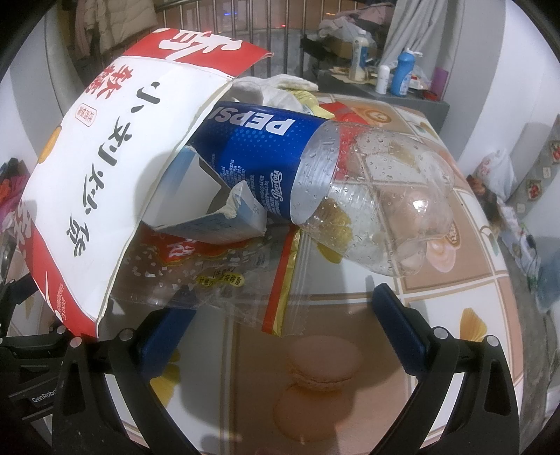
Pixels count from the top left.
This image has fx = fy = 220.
**What depth would a depth sensor at the camera report for the spot at (x=233, y=374)? In cm, please. Digits only.**
9

**Along the viewing direction, how far away is the spot at (x=335, y=60)? In cm, please. Digits only.**
99

**distance from camera to the spot at (x=329, y=320)? In cm, please. Digits only.**
11

